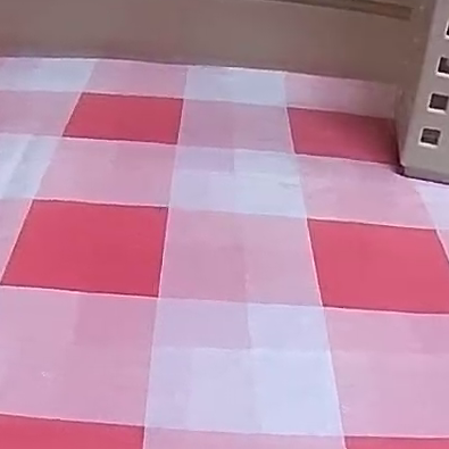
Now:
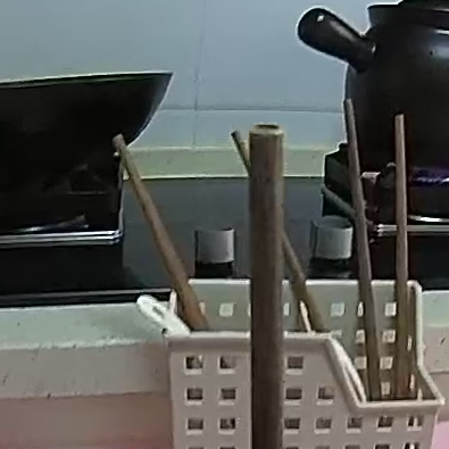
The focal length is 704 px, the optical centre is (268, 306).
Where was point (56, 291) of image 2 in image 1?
out of view
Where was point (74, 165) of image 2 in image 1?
out of view
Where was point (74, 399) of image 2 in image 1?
out of view
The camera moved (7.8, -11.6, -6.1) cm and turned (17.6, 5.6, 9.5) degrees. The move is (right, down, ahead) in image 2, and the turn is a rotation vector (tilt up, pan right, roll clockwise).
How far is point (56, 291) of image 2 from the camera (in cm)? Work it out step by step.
In image 1: out of view, so can't triangulate
Estimated depth ~ 53.1 cm
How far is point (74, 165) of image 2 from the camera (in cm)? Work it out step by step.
In image 1: out of view, so can't triangulate
Estimated depth ~ 64.7 cm
